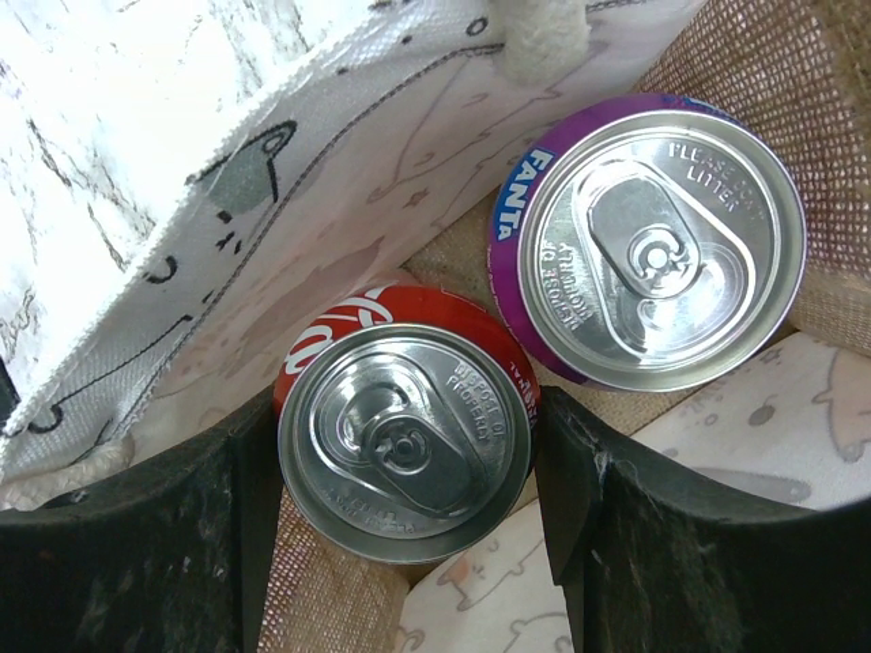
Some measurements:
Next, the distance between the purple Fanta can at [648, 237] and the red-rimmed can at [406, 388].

The segment joining the purple Fanta can at [648, 237] and the red-rimmed can at [406, 388] has a length of 57 mm.

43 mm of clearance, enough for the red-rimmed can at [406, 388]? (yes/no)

No.

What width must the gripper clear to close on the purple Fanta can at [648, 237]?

Measured across, the purple Fanta can at [648, 237] comes to 57 mm.

